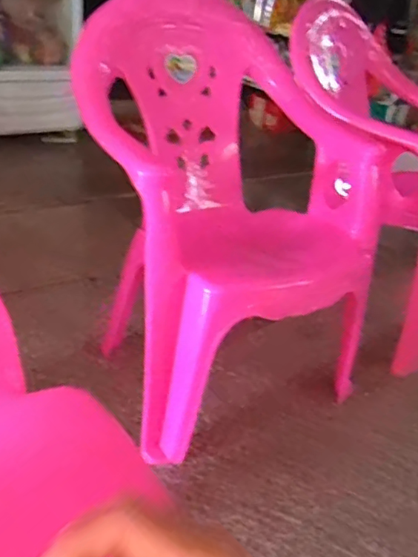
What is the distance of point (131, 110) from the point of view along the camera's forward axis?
131.5cm

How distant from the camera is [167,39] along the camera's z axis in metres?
1.332

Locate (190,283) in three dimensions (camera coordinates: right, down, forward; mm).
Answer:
(-35, 9, 1033)

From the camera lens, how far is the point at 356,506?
1.158 m

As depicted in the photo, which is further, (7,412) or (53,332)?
(53,332)

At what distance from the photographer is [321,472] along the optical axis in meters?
1.216

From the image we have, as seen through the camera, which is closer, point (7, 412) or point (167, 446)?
point (7, 412)

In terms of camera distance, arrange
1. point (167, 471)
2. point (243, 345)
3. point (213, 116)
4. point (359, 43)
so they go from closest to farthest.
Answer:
1. point (167, 471)
2. point (213, 116)
3. point (243, 345)
4. point (359, 43)

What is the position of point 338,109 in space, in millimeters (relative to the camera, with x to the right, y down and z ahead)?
(317, -416, 1405)

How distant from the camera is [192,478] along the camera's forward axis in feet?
3.773

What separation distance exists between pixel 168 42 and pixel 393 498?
3.694 feet

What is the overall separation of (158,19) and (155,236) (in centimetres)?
58.1

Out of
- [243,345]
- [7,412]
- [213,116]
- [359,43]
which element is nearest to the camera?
[7,412]

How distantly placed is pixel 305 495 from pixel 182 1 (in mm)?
1148

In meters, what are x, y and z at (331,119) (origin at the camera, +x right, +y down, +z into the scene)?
(0.291, -0.378, 1.360)

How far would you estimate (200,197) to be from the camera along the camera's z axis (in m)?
1.333

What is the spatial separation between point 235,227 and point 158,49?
1.536ft

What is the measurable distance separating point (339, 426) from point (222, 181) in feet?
2.108

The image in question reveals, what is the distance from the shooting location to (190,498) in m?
1.093

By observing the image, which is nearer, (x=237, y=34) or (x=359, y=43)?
(x=237, y=34)

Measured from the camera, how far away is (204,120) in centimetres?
139.7

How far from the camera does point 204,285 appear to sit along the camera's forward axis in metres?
1.044

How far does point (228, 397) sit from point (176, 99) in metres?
0.749
